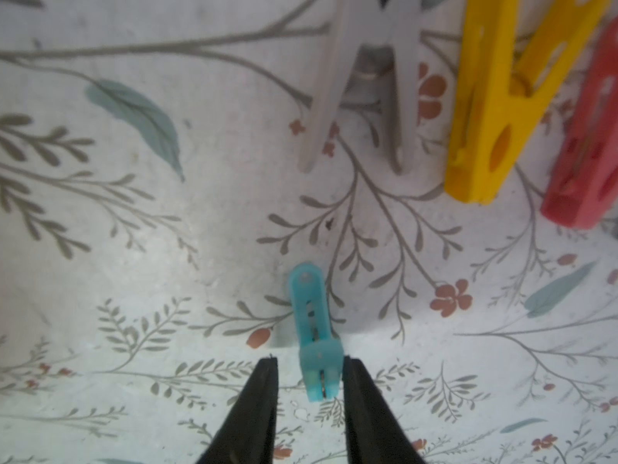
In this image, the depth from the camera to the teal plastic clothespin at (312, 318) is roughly 96 millimetres.
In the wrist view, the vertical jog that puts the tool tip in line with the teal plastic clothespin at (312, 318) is 17 millimetres up.
